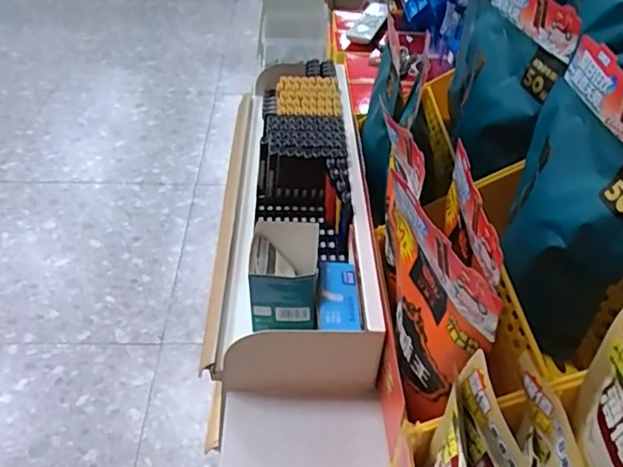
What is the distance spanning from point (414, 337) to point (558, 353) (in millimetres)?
147

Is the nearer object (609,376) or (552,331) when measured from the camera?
(609,376)

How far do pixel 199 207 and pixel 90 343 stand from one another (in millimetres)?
757

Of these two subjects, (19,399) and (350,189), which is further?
(19,399)

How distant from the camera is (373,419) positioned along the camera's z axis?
0.552m

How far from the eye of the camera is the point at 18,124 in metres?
2.518

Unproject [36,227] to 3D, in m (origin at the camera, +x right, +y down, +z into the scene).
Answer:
(-0.985, -0.022, 2.011)

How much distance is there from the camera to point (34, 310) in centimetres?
167.6

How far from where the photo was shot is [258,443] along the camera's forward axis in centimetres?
53.3

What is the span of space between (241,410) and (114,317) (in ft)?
4.140

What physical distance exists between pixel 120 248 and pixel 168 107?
3.187ft

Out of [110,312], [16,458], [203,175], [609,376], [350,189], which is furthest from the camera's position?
[203,175]

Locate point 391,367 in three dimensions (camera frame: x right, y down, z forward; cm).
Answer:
(7.6, 12.8, 53.4)

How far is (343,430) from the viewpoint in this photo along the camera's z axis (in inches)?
21.33

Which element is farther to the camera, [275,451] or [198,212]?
[198,212]

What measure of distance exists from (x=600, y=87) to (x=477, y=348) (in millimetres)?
236

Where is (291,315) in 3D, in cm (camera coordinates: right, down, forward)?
(-2.0, 8.4, 57.5)

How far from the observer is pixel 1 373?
4.934 feet

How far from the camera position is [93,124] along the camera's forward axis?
2.573 metres

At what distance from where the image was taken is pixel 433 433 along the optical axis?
0.452m

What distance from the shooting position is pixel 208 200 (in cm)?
221.6

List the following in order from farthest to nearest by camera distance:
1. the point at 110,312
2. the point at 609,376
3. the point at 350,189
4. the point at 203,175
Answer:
1. the point at 203,175
2. the point at 110,312
3. the point at 350,189
4. the point at 609,376

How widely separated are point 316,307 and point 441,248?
206 mm
